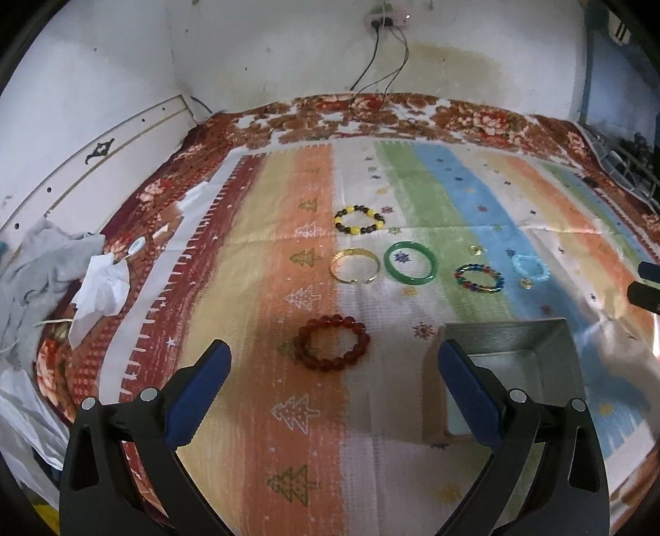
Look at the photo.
[request] Range to the point at [362, 198], in mm?
[reply] approx. 447 mm
[request] please estimate depth for the point at [504, 166]
Give it in mm.
[reply] approx. 565 mm
[request] Need to know if the point at [137, 390] is further from the camera than the point at [444, 240]. Reply YES or NO.
[reply] NO
[request] Which is the more distant of the point at [320, 78] and the point at [331, 205]?
[reply] the point at [320, 78]
[request] In this picture, how far from the camera is the point at [482, 241], in mm?
[reply] approx. 356 mm
